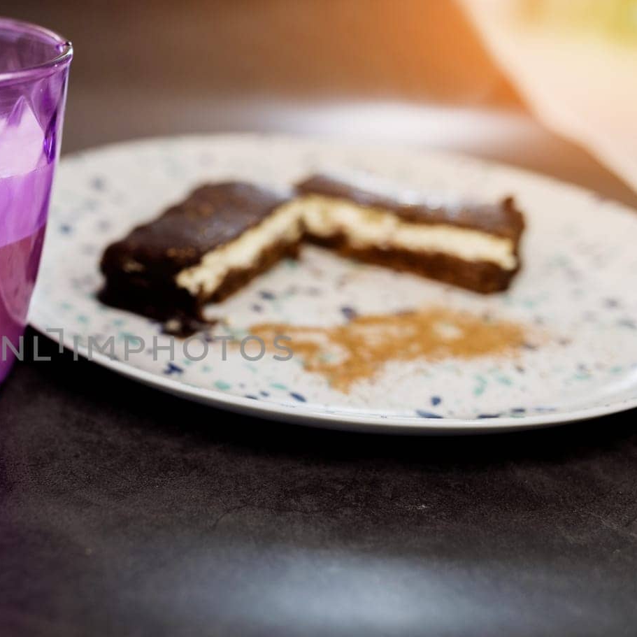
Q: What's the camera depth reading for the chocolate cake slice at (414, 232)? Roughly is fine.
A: 19 in.
